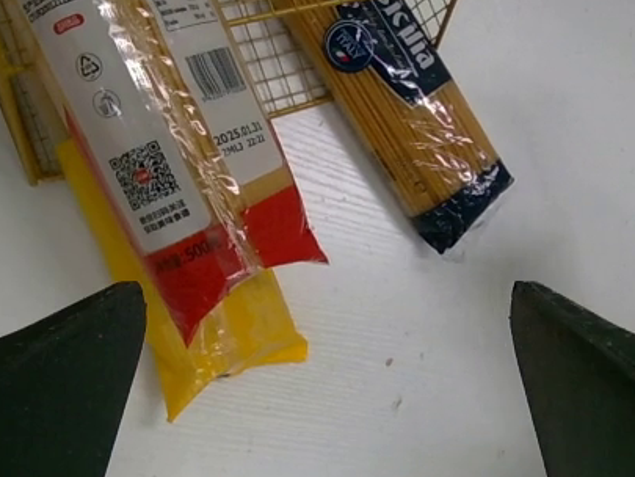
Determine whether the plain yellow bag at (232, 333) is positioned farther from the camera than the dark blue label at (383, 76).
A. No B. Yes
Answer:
A. No
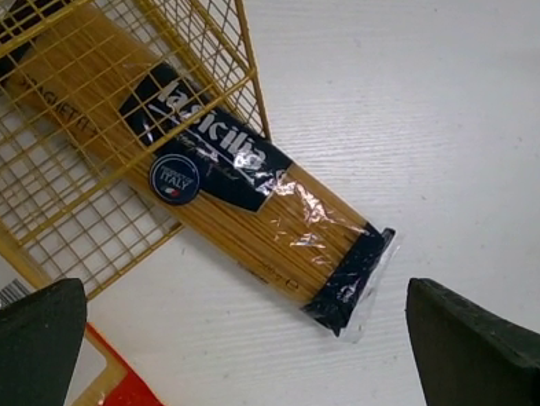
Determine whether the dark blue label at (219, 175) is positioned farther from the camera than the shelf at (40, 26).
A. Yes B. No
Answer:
A. Yes
